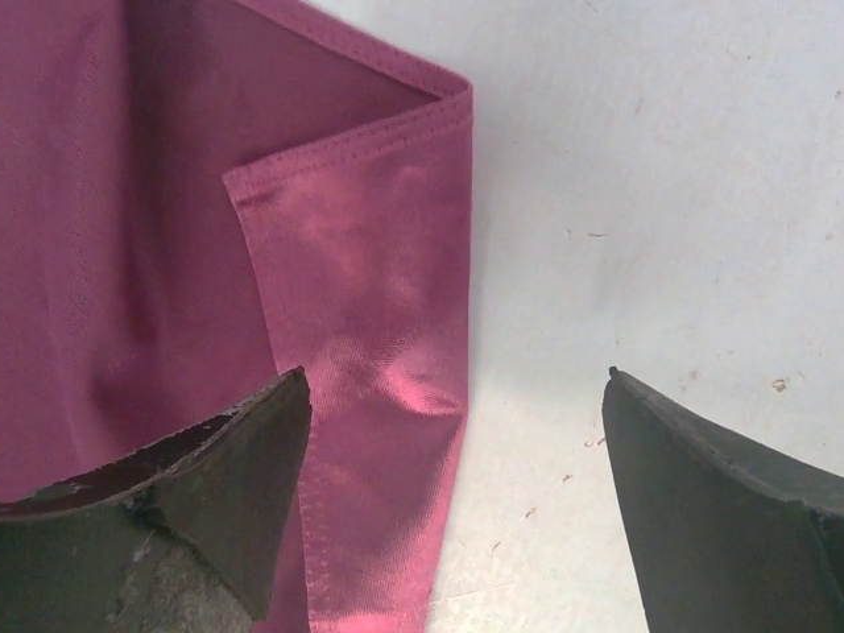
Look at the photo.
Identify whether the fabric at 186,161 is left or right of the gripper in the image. Left.
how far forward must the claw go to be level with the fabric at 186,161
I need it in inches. About 2.0in.
